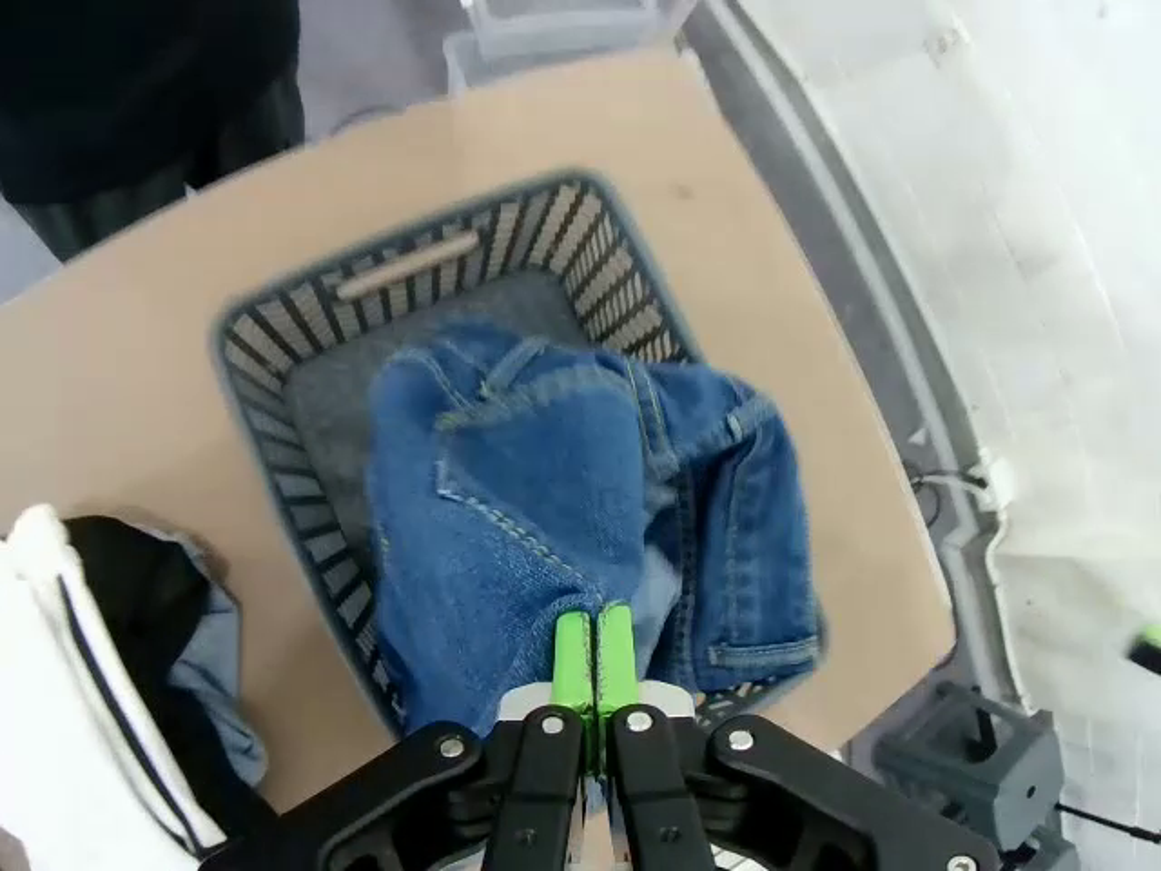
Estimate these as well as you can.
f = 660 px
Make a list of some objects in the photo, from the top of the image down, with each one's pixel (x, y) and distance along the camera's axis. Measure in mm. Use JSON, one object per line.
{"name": "black garment", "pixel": [97, 95], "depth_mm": 342}
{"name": "black garment", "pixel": [274, 124], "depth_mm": 587}
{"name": "gray plastic basket", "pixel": [559, 258], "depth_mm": 422}
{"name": "black garment", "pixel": [151, 599], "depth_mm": 294}
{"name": "light blue denim garment", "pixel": [207, 666], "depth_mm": 344}
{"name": "white garment", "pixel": [89, 781], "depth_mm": 245}

